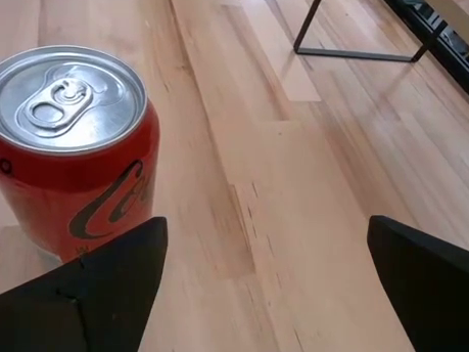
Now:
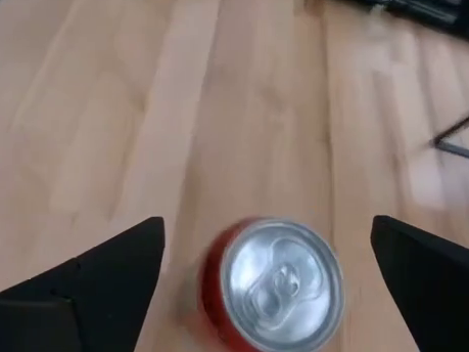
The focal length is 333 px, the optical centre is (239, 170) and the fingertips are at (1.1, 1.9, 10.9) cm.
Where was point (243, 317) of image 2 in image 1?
[17, 130]
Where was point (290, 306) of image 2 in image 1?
[80, 112]
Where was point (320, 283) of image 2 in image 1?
[118, 89]
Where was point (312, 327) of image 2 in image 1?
[116, 126]
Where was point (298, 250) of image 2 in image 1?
[85, 70]
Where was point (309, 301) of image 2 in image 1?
[106, 105]
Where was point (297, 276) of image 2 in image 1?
[85, 87]
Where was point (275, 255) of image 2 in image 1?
[54, 75]
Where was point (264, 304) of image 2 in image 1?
[43, 115]
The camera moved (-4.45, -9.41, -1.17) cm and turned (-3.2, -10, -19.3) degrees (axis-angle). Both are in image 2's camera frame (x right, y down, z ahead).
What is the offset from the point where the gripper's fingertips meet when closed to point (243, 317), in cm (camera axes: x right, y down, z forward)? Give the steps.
Match in image 1: (17, 130)
Lens distortion: small
With the camera's turn undone = (17, 130) rotated by (3.2, 10, 19.3) degrees = (116, 59)
Disparity in y = 59 - 317 = -258 px
Pixels from centre = 59 - 170 = -111 px
Depth = (focal length × move down - pixels from centre × move ahead) / disparity = (333 × (-9.41) - (-111) × (-1.17)) / (-258) = (-3133.53 - 129.87) / (-258) = -3263.4 / (-258) = 12.6 cm
Right of the camera = (x - centre x) × depth / focal length = (243 - 239) × 12.6 / 333 = 0.2 cm
Down from the camera = (y - centre y) × depth / focal length = (317 - 170) × 12.6 / 333 = 5.6 cm
Offset = (right, down, depth) - fingertips = (0.2, 5.6, 12.6) - (1.1, 1.9, 10.9) = (-0.9, 3.7, 1.7) cm
Between the fingers? no
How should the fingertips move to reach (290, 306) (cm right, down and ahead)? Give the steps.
Match in image 1: (80, 112)
Lens distortion: small
With the camera's turn undone = (80, 112) rotated by (3.2, 10, 19.3) degrees = (173, 59)
Disparity in y = 59 - 306 = -247 px
Pixels from centre = 59 - 170 = -111 px
Depth = (focal length × move down - pixels from centre × move ahead) / disparity = (333 × (-9.41) - (-111) × (-1.17)) / (-247) = (-3133.53 - 129.87) / (-247) = -3263.4 / (-247) = 13.2 cm
Right of the camera = (x - centre x) × depth / focal length = (290 - 239) × 13.2 / 333 = 2.0 cm
Down from the camera = (y - centre y) × depth / focal length = (306 - 170) × 13.2 / 333 = 5.4 cm
Offset = (right, down, depth) - fingertips = (2.0, 5.4, 13.2) - (1.1, 1.9, 10.9) = (0.9, 3.5, 2.3) cm
Between the fingers? no
